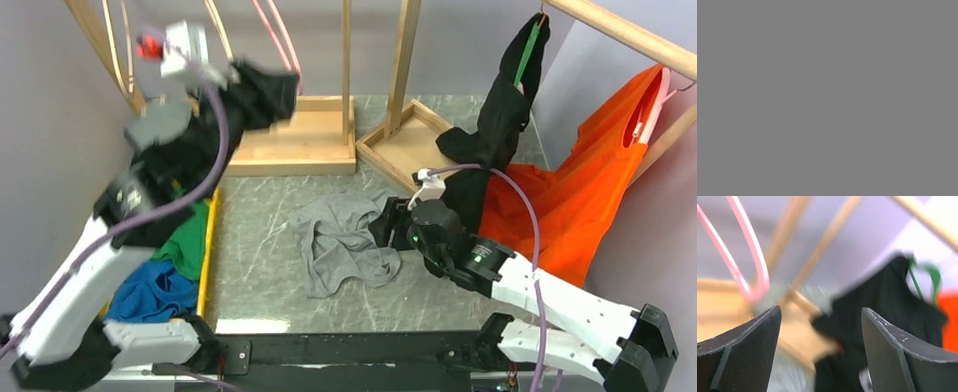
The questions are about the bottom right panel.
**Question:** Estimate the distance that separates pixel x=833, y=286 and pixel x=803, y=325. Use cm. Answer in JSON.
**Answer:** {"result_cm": 32.5}

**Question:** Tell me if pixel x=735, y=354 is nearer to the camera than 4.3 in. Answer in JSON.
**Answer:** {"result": true}

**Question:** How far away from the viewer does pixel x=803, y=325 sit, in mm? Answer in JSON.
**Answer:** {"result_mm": 797}

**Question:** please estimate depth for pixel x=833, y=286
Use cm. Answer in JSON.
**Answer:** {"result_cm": 105.0}

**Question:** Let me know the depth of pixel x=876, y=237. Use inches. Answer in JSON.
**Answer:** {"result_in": 34.3}

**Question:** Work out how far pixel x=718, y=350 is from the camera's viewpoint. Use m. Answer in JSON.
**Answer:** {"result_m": 0.070}

